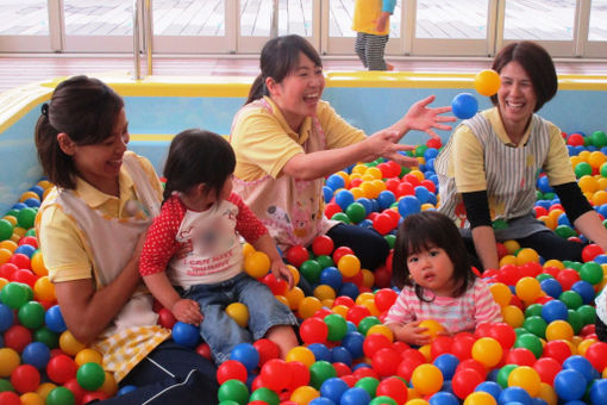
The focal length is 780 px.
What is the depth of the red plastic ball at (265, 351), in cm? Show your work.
Opposite edges: (256, 341), (262, 365)
Physical size ≈ 5.4 cm
Size in pixels = √((262 - 256)² + (365 - 341)²) = 25 px
Distance from the camera = focal length × physical size / size in pixels = 780 × 5.4 / 25 = 168.5 cm
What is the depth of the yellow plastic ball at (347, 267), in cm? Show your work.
Opposite edges: (349, 254), (349, 278)
Physical size ≈ 6.7 cm
Size in pixels = 278 - 254 = 24 px
Distance from the camera = focal length × physical size / size in pixels = 780 × 6.7 / 24 = 217.8 cm
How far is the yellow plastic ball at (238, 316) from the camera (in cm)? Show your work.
Opposite edges: (227, 306), (247, 325)
Physical size ≈ 6.1 cm
Size in pixels = √((247 - 227)² + (325 - 306)²) = 28 px
Distance from the camera = focal length × physical size / size in pixels = 780 × 6.1 / 28 = 169.9 cm
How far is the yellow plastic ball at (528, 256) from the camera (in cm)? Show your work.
Opposite edges: (516, 257), (539, 257)
Physical size ≈ 6.6 cm
Size in pixels = 539 - 516 = 23 px
Distance from the camera = focal length × physical size / size in pixels = 780 × 6.6 / 23 = 223.8 cm
